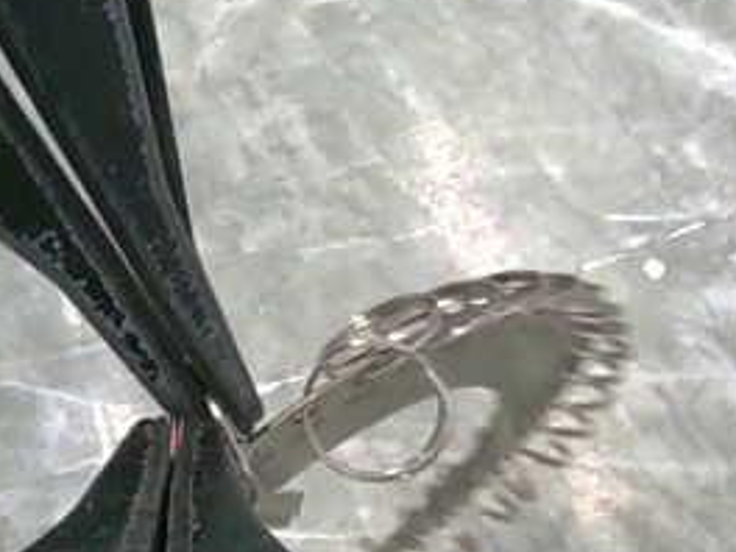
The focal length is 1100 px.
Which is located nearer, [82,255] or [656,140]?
[82,255]

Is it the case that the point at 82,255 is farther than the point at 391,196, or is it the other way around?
the point at 391,196

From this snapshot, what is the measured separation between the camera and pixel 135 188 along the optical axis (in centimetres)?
13.4

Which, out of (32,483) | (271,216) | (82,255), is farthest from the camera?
(271,216)

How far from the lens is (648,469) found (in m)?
0.343

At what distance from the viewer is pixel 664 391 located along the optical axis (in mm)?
351

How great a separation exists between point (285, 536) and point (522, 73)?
0.182 meters

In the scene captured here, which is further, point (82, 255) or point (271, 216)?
point (271, 216)

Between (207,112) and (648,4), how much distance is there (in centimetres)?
16.2

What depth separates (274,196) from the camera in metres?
0.397

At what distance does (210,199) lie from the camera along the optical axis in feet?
1.313

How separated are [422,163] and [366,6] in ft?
0.233

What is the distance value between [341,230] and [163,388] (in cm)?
24.0

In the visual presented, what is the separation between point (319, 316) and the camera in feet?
1.234

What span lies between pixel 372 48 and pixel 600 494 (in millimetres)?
181

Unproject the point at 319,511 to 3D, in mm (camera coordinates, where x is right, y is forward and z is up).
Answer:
(-16, 350, -75)

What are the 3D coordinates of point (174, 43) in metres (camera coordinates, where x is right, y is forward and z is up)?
(-0.077, 0.429, 0.092)

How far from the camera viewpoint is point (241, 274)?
1.269 ft

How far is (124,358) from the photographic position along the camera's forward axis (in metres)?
0.147

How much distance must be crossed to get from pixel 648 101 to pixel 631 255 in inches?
2.25

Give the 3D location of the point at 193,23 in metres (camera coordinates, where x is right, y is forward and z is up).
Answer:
(-0.069, 0.431, 0.100)

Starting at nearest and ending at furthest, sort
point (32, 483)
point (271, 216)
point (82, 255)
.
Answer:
point (82, 255) → point (32, 483) → point (271, 216)

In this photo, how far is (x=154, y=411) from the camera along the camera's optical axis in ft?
1.218
